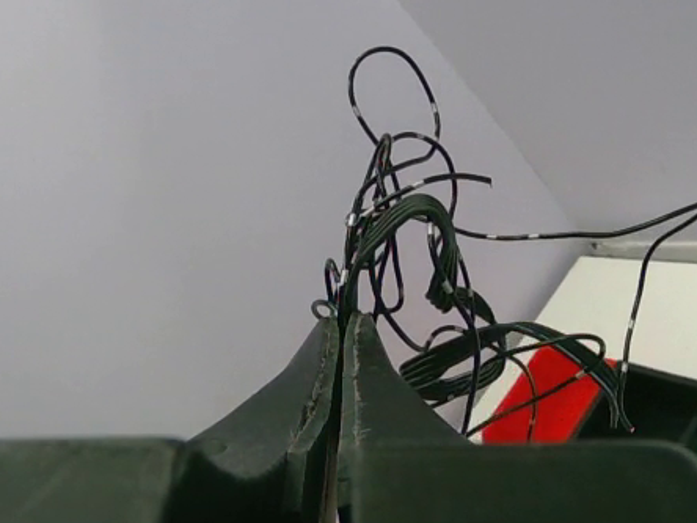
The depth of point (685,266) is 0.816 m.
When point (338,41) and point (515,184) are compared by camera distance, the farther is point (515,184).
The camera is separated from point (598,143) by 0.819 m.
The distance between the lens and point (179,55) is 0.724 m.
